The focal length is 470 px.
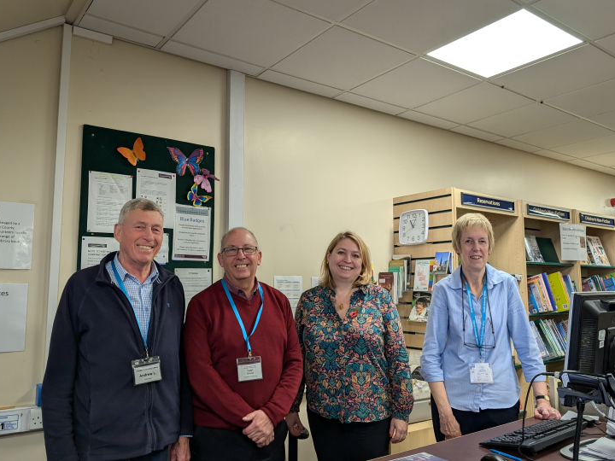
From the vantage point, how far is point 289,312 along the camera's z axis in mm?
2203

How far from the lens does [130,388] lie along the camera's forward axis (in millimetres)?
1719

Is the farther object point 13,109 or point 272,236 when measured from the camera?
point 272,236

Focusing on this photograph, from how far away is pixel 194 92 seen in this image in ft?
9.89

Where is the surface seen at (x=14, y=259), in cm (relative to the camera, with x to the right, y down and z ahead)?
(-147, 14, 231)

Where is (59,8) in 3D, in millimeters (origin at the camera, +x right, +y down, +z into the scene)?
(-1267, -1131, 2357)

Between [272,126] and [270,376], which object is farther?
[272,126]

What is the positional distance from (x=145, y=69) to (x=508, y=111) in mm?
2937

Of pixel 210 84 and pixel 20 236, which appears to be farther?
pixel 210 84

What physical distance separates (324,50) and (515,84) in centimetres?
152

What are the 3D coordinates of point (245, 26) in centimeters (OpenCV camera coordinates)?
(-35, -113, 262)

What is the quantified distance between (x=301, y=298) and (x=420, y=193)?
6.41 feet

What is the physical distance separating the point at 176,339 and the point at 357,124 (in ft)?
8.37

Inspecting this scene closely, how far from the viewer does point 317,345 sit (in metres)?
2.19

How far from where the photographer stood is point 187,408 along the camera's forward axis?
1887mm

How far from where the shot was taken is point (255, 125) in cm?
326

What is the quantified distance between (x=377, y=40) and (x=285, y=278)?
1644 mm

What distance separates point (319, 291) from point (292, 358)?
387mm

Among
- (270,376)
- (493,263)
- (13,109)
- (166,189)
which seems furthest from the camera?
(493,263)

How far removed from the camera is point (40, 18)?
7.80ft

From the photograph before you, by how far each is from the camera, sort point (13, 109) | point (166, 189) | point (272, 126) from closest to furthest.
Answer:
1. point (13, 109)
2. point (166, 189)
3. point (272, 126)

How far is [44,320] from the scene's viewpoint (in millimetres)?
2377

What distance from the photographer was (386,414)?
2145 millimetres
